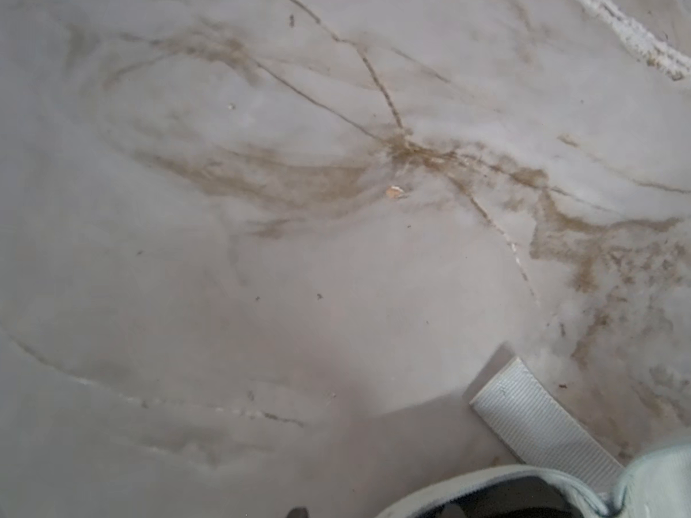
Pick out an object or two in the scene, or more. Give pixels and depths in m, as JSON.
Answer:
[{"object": "white strap", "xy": [539, 421], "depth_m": 0.119}]

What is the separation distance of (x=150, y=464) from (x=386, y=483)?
0.230 ft

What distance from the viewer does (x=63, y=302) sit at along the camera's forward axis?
0.12 metres

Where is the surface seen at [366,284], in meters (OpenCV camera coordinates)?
(0.007, 0.009, 0.126)

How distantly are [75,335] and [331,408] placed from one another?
7.7 centimetres

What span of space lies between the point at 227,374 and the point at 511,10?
15.6cm

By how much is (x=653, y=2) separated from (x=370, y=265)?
15.1 centimetres

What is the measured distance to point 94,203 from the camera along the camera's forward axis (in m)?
0.13

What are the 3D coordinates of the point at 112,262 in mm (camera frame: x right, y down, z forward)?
(-69, 2, 124)

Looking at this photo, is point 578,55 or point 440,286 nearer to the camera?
point 440,286

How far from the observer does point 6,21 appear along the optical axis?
138 mm

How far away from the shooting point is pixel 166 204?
0.421ft

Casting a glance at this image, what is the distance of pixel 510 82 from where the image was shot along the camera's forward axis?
14.3 cm

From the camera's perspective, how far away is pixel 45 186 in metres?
0.13

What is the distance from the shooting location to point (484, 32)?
0.15 meters

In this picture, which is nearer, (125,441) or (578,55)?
(125,441)

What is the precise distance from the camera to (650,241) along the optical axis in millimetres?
134
